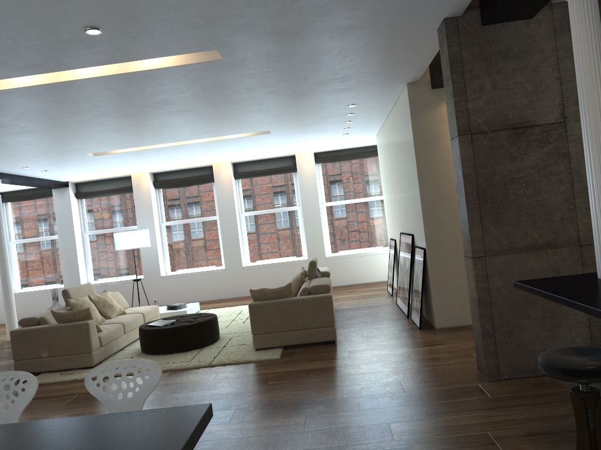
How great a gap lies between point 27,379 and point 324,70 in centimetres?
386

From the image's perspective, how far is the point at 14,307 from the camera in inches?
368

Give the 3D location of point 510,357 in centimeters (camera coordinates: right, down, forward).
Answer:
(171, 108, 425)

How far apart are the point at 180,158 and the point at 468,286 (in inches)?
275

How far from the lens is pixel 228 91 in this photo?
5.66m

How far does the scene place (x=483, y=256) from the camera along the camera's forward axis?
4252 mm

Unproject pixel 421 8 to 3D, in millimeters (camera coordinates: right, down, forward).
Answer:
(922, -1659, 3981)

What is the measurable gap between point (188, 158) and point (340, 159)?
3356 mm

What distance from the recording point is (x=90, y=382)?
2.83 meters

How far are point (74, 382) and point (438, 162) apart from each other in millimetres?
4914

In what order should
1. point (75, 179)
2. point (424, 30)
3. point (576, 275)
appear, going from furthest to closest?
point (75, 179) → point (424, 30) → point (576, 275)

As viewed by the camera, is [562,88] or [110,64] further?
[110,64]

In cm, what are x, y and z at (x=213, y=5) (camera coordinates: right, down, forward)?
(-58, -148, 350)

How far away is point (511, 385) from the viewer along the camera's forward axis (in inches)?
162

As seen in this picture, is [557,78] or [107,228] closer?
[557,78]

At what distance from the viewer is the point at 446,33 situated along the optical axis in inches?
167

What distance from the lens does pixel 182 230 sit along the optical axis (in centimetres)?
1186

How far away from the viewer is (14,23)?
3.40 m

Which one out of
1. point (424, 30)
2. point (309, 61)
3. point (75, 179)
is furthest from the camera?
point (75, 179)

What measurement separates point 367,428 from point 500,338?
4.64ft

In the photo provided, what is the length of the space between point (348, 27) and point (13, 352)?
5.46 m

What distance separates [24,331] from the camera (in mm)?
6338

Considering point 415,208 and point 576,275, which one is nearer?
point 576,275
